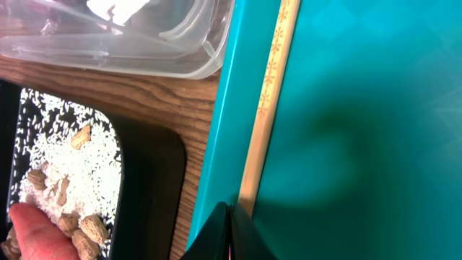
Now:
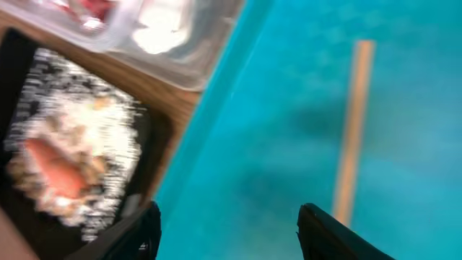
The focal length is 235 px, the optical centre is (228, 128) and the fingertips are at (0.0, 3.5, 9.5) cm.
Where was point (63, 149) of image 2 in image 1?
[51, 211]
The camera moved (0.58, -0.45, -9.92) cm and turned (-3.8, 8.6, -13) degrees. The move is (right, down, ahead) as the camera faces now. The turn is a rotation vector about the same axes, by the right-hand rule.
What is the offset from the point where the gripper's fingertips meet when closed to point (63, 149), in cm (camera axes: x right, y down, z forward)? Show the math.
Same point in image 1: (51, 211)
Lens distortion: small
Corrected for the turn = (51, 211) rotated by (3.8, -8.6, 13) degrees = (-23, 153)
Disparity in x = -23 − 63 = -86 px
Pixels from centre = -23 − 228 = -251 px
Depth = (focal length × move right − pixels from centre × move ahead) / disparity = (235 × 0.58 − (-251) × (-9.92)) / (-86) = (136.3 − 2489.92) / (-86) = -2353.62 / (-86) = 27.4 cm
Right of the camera ≈ -19.5 cm
Down from the camera ≈ 2.4 cm
Offset = (right, down, depth) − fingertips = (-19.5, 2.4, 27.4) − (0.0, 3.5, 9.5) = (-19.5, -1.1, 17.9) cm
Would closing now pinch that exact spot? no
